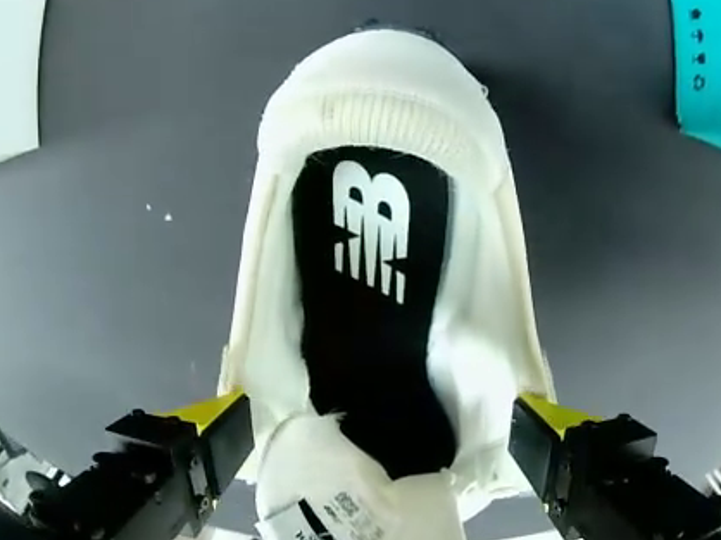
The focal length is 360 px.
Which is more close to camera, the surface at (x=202, y=302) or the surface at (x=183, y=131)?
Answer:
the surface at (x=183, y=131)
Which is more close to camera, the surface at (x=168, y=249) or the surface at (x=242, y=340)?
Answer:
the surface at (x=242, y=340)
Which is more close to camera, the surface at (x=545, y=16) or the surface at (x=601, y=382)?
Answer:
the surface at (x=545, y=16)
Checking: how far is the surface at (x=137, y=288) from my camera right now?
Answer:
7.9 inches
